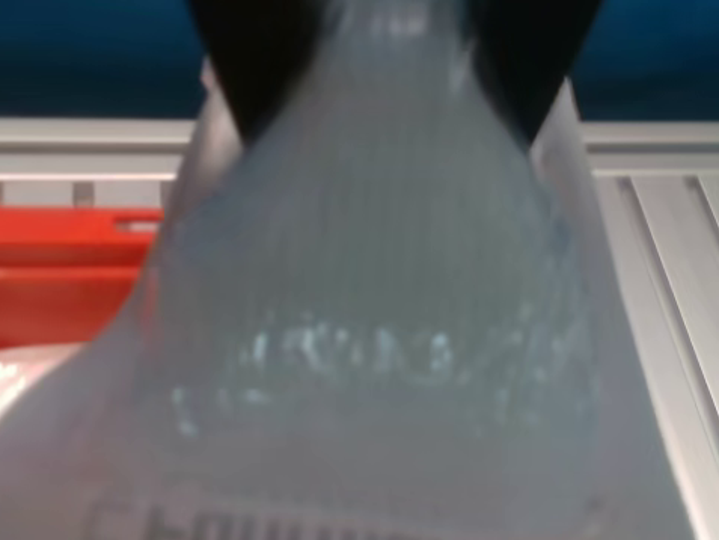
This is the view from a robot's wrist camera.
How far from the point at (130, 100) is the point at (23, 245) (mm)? 218 millimetres
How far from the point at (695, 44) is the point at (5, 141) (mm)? 411 millimetres
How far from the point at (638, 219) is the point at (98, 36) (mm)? 302 millimetres
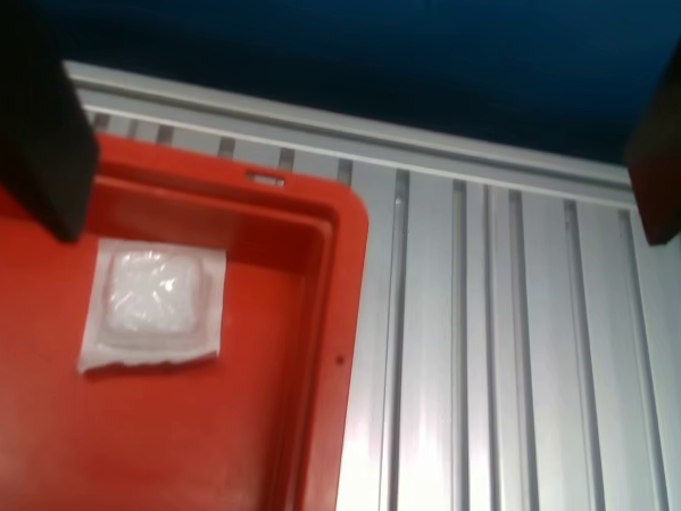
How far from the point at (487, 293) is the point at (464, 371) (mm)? 56 millimetres
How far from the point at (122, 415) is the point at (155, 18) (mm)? 291 millimetres
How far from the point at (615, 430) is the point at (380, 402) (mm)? 143 millimetres
